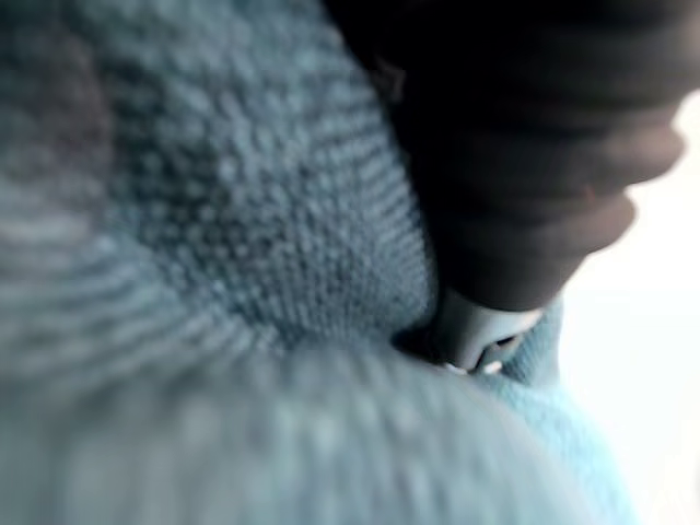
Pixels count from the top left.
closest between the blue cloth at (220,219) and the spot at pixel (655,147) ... the spot at pixel (655,147)
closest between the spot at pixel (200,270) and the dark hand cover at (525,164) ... the dark hand cover at (525,164)
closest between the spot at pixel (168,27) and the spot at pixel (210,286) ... the spot at pixel (168,27)
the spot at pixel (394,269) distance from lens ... 0.073 meters
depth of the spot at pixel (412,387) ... 0.064 meters
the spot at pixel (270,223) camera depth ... 0.079 meters
